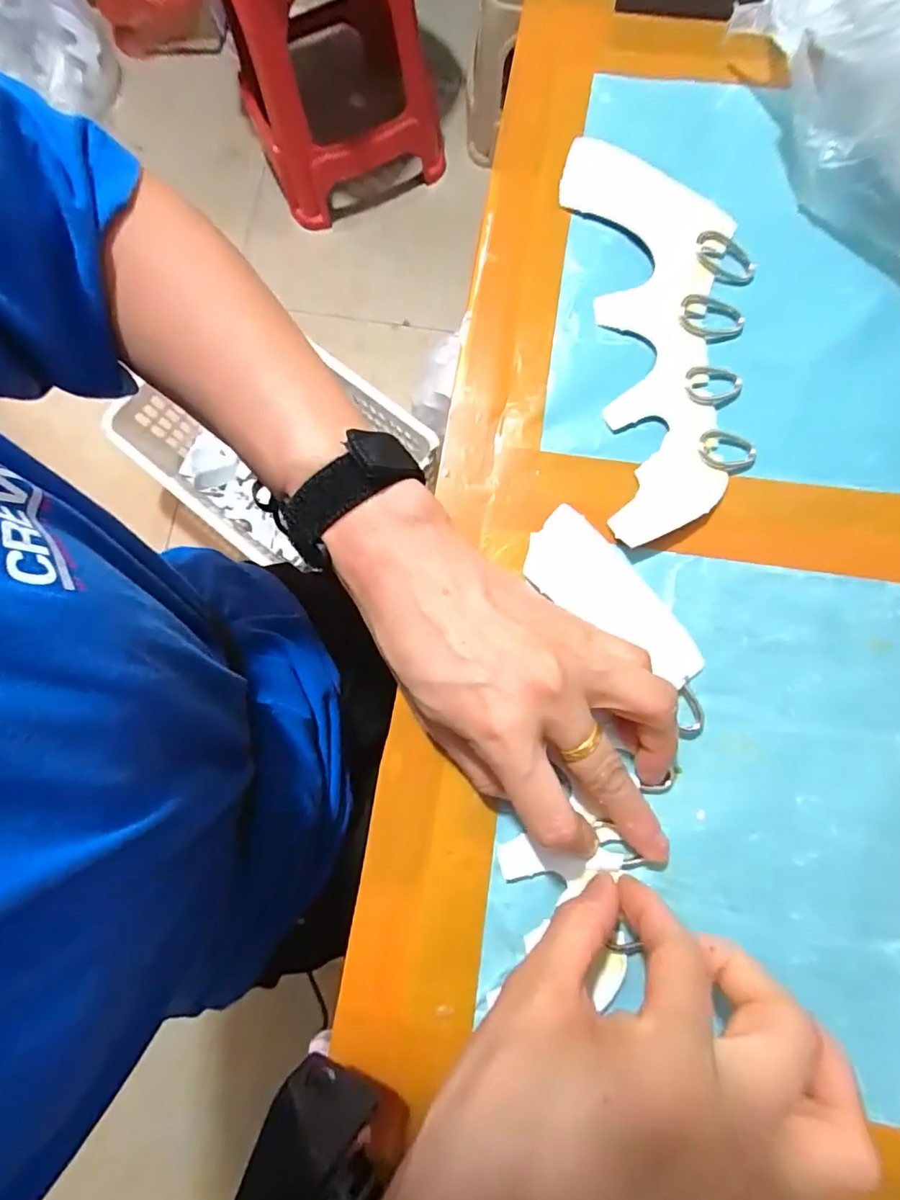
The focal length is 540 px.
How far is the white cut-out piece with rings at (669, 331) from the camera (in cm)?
27.3
